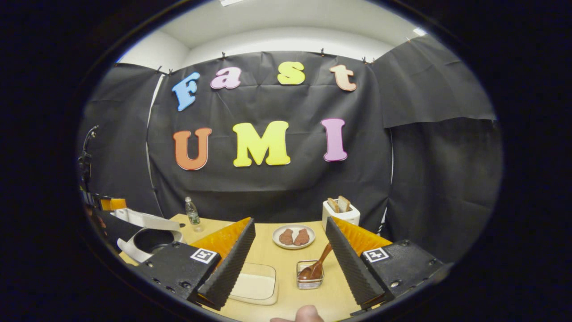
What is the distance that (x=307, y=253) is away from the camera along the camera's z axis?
457 millimetres

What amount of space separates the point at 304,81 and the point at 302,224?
1040mm

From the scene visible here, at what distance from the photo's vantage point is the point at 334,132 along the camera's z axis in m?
0.878

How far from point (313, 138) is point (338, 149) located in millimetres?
185

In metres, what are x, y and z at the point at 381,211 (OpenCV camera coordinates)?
(0.746, 0.427, 0.900)

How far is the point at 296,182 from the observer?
2.832 feet

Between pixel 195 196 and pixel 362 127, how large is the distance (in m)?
1.274

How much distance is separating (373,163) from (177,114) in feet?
4.761

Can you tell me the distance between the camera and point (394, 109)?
30.17 inches

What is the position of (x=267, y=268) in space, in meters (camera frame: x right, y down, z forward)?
(-0.071, 0.411, 0.373)

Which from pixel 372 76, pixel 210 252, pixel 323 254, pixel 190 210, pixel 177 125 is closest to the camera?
pixel 210 252

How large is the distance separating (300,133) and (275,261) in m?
0.786

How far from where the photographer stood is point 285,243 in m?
0.516

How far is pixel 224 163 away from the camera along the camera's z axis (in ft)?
2.725

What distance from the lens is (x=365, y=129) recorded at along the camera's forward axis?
889mm

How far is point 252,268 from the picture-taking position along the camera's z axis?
0.365 metres

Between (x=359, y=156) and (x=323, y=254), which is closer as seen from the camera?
(x=323, y=254)

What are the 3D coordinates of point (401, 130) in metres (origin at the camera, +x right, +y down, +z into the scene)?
(0.810, -0.267, 0.755)

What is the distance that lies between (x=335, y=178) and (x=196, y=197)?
3.064 ft

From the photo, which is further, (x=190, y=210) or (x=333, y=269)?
(x=190, y=210)

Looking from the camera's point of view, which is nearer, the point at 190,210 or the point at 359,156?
the point at 190,210

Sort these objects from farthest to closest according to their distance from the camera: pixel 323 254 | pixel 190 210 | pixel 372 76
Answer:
pixel 372 76 > pixel 190 210 > pixel 323 254

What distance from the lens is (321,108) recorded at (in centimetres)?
88.0
